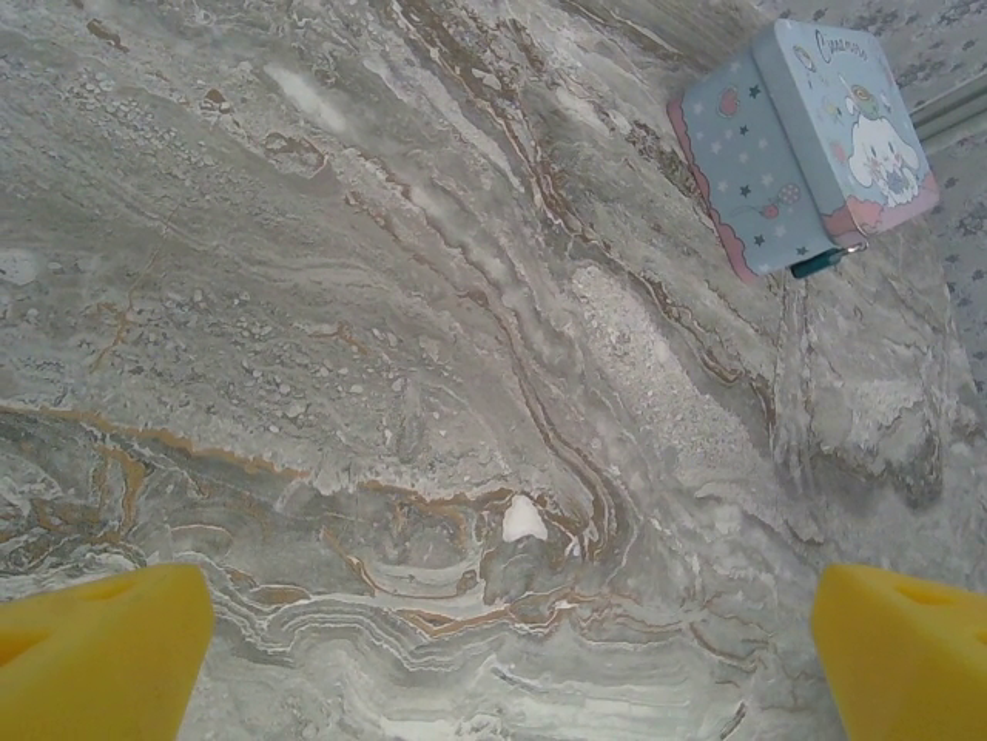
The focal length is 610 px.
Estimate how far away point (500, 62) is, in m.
0.29
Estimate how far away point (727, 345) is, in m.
0.35
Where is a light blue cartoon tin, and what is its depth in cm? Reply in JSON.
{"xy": [796, 135], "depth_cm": 32.5}
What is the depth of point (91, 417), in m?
0.16
